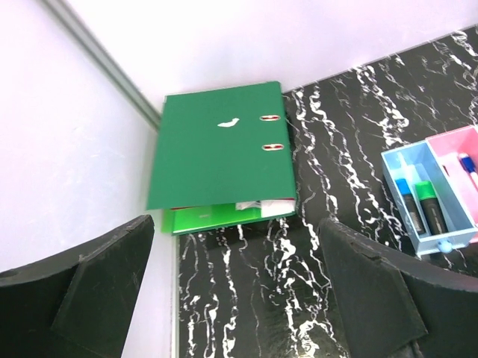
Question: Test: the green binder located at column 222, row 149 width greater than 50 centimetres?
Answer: No

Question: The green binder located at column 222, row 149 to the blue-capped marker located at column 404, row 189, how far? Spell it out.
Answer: Thirty-five centimetres

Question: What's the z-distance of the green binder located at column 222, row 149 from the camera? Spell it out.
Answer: Sixty centimetres

